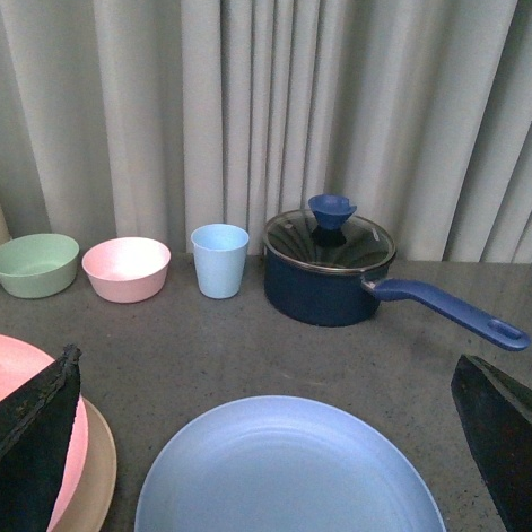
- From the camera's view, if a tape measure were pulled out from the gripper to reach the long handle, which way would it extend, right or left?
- Right.
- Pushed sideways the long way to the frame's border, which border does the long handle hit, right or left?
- Left.
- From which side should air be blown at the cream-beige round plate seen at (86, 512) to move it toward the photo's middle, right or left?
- Left.
